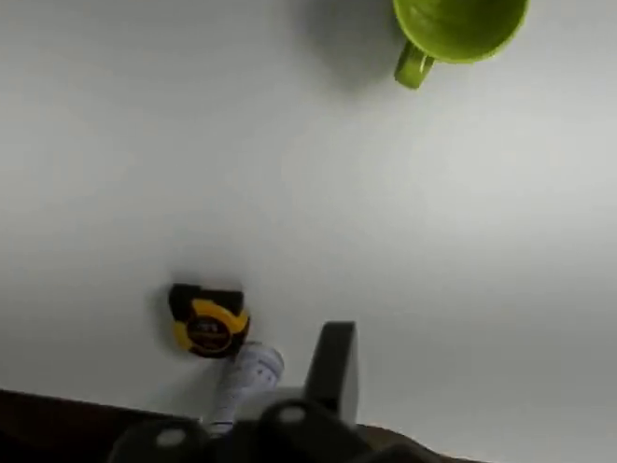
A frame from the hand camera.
As for the spot at (42, 197) and the spot at (158, 376), the farther away is the spot at (158, 376).
From the camera's viewpoint, the farther of the spot at (470, 382) and the spot at (264, 145) is the spot at (470, 382).
The spot at (34, 430) appears at a camera distance of 1.521 meters.
The Euclidean distance from the spot at (158, 376) to the spot at (470, 382) measures 0.334 meters.
From the spot at (264, 145) to the spot at (268, 418) it is 0.495 meters.
Between the spot at (268, 418) and the spot at (281, 210), the lens is nearest to the spot at (268, 418).
The spot at (34, 430) and the spot at (281, 210) sit about 1.133 meters from each other.
